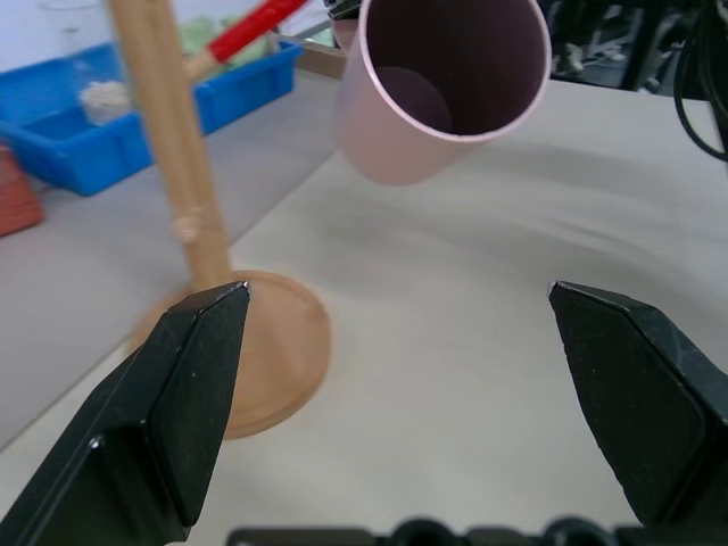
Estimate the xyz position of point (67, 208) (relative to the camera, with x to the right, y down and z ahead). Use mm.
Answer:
(-289, -65, 433)

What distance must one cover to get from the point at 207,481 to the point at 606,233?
408mm

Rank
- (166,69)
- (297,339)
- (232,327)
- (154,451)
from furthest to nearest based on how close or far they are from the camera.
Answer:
1. (297,339)
2. (166,69)
3. (232,327)
4. (154,451)

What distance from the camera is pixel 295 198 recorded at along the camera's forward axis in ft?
1.43

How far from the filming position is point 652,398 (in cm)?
6.8

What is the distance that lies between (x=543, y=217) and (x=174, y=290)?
12.82 inches

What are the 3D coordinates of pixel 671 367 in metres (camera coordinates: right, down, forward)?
(0.046, 0.014, 0.066)

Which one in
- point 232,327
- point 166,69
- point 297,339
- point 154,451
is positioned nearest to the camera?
point 154,451

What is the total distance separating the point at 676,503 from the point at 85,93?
0.63 m

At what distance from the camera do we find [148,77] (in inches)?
7.06

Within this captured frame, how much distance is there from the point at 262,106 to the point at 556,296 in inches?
23.32

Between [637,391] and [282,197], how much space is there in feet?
1.32

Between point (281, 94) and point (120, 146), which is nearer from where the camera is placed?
point (120, 146)

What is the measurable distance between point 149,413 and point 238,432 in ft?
0.71

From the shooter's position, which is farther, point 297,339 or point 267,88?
point 267,88

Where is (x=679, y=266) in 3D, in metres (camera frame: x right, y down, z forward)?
(0.259, -0.007, 0.363)

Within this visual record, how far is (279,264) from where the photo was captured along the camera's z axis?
36.7 centimetres

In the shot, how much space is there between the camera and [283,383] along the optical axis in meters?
0.28

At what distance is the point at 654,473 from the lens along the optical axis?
0.07 meters

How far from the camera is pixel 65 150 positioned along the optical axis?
0.41 metres

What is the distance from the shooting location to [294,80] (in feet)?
2.08

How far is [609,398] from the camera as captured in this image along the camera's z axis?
0.08 m

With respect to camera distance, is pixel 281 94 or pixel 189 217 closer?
pixel 189 217
